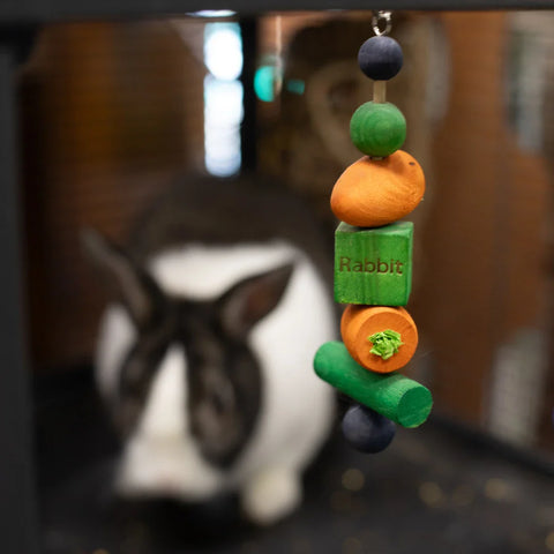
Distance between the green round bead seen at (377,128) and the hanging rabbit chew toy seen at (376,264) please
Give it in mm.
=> 55
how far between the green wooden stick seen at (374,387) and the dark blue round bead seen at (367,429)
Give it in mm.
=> 21
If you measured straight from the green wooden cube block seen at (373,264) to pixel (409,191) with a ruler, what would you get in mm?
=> 33
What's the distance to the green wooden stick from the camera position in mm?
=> 498
